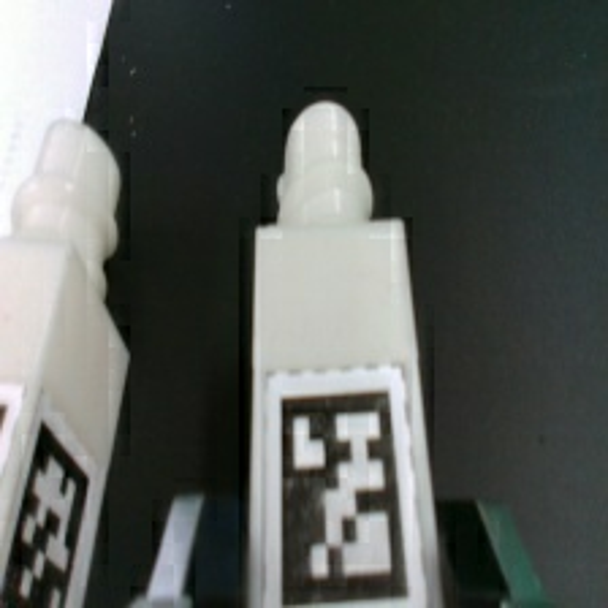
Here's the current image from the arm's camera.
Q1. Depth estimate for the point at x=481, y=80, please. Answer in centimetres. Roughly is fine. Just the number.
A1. 14

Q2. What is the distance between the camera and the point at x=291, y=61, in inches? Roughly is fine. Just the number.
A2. 6

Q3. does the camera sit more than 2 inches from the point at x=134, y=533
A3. yep

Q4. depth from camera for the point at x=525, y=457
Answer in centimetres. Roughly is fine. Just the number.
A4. 10

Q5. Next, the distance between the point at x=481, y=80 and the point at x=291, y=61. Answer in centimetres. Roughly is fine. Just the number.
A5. 6

